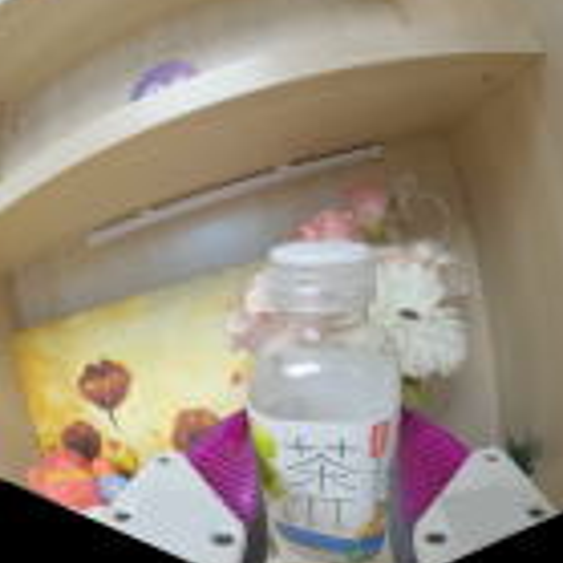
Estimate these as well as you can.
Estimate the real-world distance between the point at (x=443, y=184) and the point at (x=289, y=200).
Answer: About 0.202 meters.
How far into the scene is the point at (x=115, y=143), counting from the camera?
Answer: About 0.204 meters.
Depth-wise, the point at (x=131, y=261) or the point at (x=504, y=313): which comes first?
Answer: The point at (x=504, y=313).
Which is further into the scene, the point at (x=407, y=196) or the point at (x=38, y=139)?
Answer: The point at (x=38, y=139).
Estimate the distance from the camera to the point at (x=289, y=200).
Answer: About 0.439 meters.
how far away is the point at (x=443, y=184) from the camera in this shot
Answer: About 0.413 meters.
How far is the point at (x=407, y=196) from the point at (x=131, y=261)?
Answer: About 0.380 meters.
